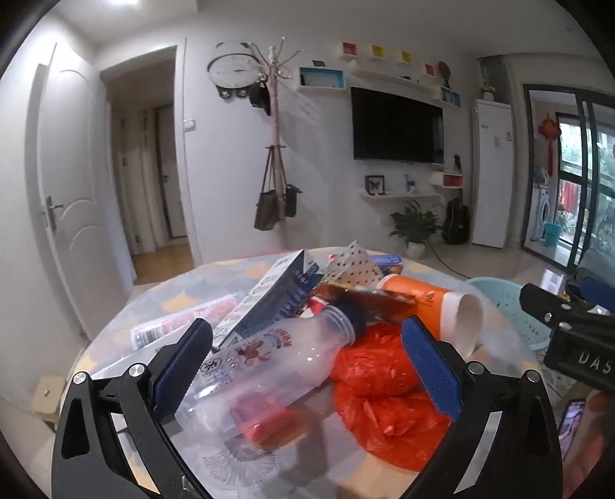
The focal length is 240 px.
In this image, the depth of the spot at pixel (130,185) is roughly 2.31 meters.
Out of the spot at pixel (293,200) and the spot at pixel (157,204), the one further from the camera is the spot at pixel (157,204).
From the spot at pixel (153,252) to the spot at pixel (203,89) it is 2.19 meters.
